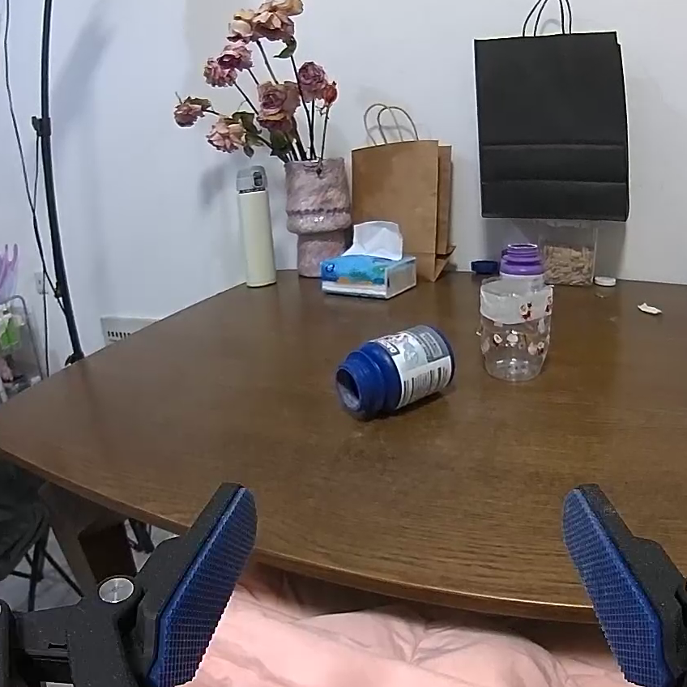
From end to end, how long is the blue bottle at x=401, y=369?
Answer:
109 mm
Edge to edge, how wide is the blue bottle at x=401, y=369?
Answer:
61 mm
